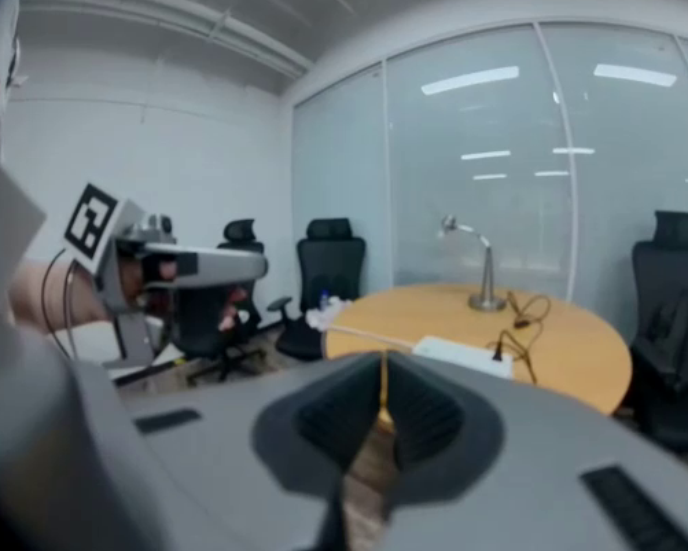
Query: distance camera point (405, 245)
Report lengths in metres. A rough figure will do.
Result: Roughly 1.31 m from the viewpoint.
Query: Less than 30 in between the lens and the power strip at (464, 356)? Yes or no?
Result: Yes.
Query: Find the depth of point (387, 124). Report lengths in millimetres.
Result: Point (387, 124) sits about 1176 mm away.
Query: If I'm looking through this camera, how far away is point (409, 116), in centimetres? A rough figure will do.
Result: It's roughly 107 cm from the lens.
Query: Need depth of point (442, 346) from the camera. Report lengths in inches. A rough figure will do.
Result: 18 in.
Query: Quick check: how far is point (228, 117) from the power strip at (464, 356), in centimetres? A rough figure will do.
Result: My estimate is 247 cm.
